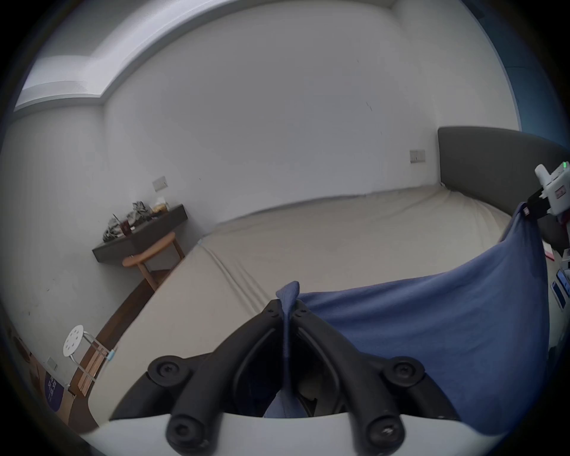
What's the z-distance of point (x=198, y=336) from the camera? Roughly is fine. Don't use digits. thirty-eight centimetres
What's the depth to point (x=184, y=247)? Roughly is fine. Don't use digits. one hundred forty-seven centimetres
Is distance camera to point (x=152, y=136) smaller than 200 centimetres? (Y/N) Y
what is distance of point (x=163, y=126) to the camera
Roughly is fine. Don't use digits. one hundred centimetres
